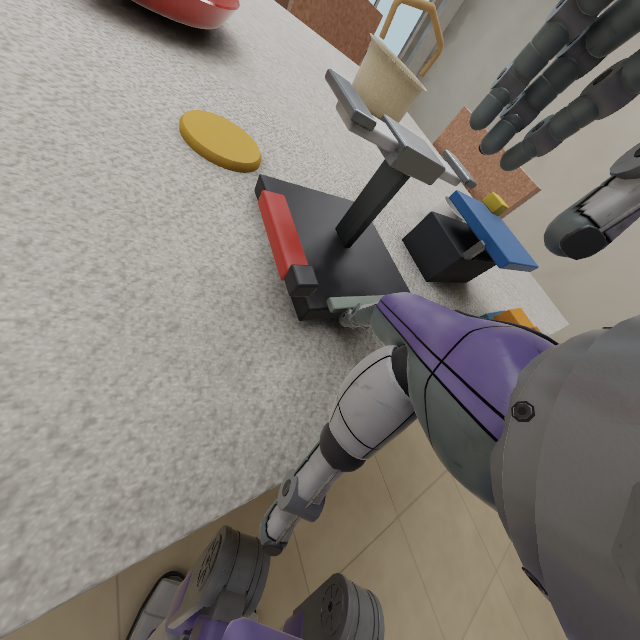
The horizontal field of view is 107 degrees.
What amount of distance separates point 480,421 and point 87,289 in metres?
0.20

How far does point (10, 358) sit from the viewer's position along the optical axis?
0.377 feet

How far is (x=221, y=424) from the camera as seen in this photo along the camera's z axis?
0.480ft

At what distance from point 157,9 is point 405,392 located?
21.40 inches

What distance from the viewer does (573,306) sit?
1.88m

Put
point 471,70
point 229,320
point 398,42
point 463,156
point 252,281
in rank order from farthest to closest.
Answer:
point 398,42
point 471,70
point 463,156
point 252,281
point 229,320

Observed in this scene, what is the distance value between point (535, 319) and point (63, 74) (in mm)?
881

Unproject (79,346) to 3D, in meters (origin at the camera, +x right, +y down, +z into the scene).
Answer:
(-0.134, 0.015, 0.130)

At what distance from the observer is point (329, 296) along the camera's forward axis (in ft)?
0.71

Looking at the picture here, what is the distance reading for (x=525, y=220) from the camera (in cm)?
207.3

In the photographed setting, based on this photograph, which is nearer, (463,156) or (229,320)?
(229,320)

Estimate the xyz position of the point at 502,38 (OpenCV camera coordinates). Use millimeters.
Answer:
(1631, -2516, 2090)

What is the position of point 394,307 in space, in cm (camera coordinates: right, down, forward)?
(3.6, -0.6, 11.2)

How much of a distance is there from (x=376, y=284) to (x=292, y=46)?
80.7cm

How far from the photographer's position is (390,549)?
2.827 feet

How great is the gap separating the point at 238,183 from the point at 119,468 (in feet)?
0.88

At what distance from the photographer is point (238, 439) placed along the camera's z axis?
14.7 cm

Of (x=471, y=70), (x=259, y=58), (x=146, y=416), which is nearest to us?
(x=146, y=416)

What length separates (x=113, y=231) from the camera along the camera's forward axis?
6.63 inches

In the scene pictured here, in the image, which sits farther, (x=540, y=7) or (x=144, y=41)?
(x=540, y=7)

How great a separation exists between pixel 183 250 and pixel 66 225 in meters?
0.07

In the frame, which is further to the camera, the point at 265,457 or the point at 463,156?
the point at 463,156

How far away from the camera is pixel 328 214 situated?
283 millimetres
